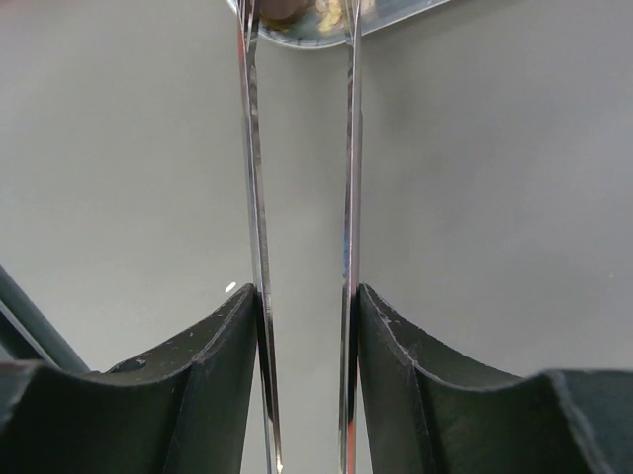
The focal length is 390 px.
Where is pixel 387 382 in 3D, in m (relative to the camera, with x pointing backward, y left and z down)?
(-0.084, -0.015, 0.031)

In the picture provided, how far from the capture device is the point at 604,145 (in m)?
0.185

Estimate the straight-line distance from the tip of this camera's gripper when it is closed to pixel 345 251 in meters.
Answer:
0.067

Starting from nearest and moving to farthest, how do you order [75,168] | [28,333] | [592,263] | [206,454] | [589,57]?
[206,454] < [589,57] < [592,263] < [75,168] < [28,333]

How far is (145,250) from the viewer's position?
227 millimetres

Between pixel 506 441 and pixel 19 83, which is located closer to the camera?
pixel 506 441

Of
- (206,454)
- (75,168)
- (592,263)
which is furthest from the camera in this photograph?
(75,168)

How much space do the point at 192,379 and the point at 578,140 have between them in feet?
0.668

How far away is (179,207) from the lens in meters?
0.217

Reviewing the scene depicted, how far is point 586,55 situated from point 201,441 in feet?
0.712

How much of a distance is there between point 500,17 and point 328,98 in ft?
0.284

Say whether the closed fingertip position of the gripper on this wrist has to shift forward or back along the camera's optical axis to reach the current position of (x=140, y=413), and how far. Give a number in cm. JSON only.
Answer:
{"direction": "back", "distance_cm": 10.2}

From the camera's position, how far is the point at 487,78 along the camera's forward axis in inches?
7.21

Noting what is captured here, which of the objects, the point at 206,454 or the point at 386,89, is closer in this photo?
the point at 206,454

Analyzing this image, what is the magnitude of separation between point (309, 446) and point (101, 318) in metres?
0.156

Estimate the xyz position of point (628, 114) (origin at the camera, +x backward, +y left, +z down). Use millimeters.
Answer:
(-180, -147, -59)

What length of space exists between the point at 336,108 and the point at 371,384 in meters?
0.139

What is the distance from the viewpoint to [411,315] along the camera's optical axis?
0.217 m

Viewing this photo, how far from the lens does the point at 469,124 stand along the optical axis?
0.621ft

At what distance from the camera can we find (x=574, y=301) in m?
0.205

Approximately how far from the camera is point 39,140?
218mm

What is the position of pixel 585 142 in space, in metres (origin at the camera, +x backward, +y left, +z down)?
(-0.185, -0.130, -0.047)

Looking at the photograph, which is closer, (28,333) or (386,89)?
(386,89)

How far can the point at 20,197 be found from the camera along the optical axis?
9.00 inches

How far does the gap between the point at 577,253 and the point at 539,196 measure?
3.7 cm

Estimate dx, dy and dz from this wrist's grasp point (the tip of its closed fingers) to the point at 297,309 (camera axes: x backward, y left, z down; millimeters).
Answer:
(-76, 7, 20)

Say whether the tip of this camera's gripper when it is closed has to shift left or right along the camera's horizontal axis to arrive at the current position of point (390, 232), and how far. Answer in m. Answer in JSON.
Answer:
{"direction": "right", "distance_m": 0.043}
